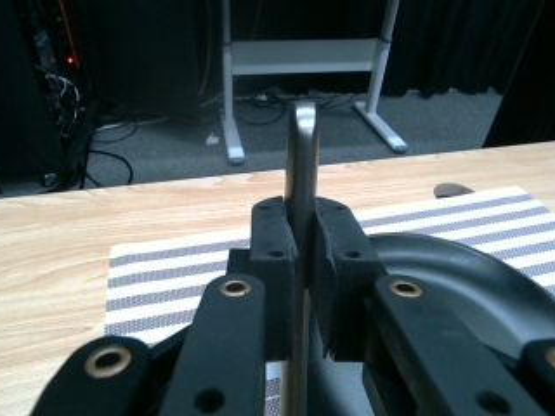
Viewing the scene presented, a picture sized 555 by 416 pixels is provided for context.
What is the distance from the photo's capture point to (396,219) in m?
0.386

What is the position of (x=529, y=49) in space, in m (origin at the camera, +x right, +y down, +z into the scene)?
(0.770, -0.486, 1.178)

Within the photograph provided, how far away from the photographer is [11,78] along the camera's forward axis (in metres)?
1.103

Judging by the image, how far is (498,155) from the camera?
1.628 feet

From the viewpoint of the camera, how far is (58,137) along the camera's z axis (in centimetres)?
127.6

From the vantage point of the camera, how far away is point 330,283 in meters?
0.081

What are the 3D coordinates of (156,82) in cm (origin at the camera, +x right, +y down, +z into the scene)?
(-50.0, -52.1, 153.8)

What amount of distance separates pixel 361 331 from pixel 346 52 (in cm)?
186.0

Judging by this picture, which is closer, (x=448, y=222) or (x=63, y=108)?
(x=448, y=222)

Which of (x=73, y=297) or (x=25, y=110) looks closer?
(x=73, y=297)

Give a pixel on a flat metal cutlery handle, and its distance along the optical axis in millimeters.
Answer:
(302, 148), 97 millimeters

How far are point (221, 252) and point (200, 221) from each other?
0.048m

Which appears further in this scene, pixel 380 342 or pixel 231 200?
pixel 231 200

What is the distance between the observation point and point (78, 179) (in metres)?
1.415

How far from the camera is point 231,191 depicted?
1.337ft

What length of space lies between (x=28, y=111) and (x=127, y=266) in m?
1.150

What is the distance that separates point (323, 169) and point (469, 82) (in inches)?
87.67

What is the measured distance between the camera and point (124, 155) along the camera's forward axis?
62.24 inches
